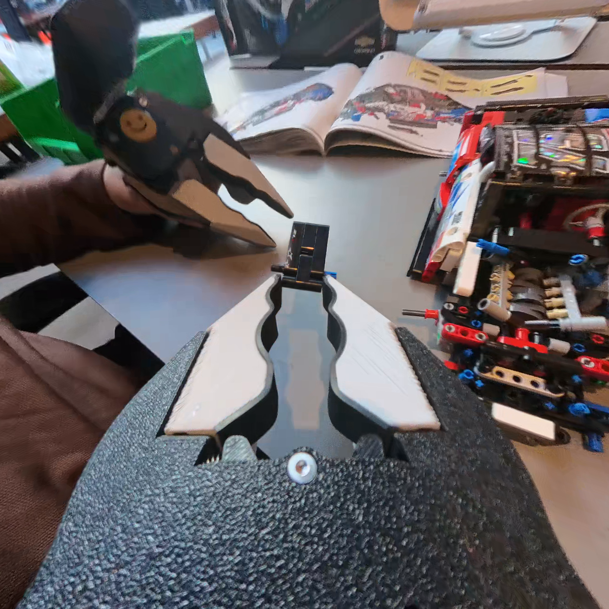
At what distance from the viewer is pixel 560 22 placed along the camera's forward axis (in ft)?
1.345

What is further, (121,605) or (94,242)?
(94,242)

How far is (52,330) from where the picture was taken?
1.213 m

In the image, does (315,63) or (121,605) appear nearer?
(121,605)

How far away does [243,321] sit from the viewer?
0.099 meters

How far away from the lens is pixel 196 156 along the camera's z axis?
9.22 inches

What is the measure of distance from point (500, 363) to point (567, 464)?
57 mm

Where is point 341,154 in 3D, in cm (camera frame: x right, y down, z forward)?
(4.8, -19.7, 33.5)

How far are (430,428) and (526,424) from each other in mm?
102

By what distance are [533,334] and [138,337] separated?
0.977 ft

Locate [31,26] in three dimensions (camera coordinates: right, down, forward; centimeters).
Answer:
(-273.6, -278.7, 256.1)

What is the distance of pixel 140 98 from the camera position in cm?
20.9

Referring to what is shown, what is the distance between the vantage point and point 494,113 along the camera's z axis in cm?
23.5

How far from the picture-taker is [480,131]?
0.731 feet

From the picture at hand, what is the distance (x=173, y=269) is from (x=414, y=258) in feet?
0.794

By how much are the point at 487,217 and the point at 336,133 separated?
0.246m

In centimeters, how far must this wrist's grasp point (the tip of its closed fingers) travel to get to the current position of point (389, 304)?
8.7

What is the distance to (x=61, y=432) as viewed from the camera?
0.596 ft

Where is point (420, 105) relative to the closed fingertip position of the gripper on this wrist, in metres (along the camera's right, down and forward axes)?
(0.150, -0.243, 0.177)

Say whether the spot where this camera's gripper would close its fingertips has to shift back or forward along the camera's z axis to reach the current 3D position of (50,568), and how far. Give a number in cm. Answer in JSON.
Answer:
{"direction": "back", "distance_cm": 11.1}

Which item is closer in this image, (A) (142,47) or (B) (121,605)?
(B) (121,605)

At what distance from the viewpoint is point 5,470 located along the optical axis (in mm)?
146

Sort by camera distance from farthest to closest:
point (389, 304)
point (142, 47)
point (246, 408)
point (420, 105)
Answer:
point (142, 47) > point (420, 105) > point (389, 304) > point (246, 408)

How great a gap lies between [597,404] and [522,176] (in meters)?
0.139

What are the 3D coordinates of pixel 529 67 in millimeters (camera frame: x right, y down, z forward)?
(320, -337, 364)

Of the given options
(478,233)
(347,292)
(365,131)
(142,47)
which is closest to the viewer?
(347,292)

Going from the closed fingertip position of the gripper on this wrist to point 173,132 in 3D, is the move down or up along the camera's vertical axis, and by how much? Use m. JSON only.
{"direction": "up", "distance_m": 0.132}
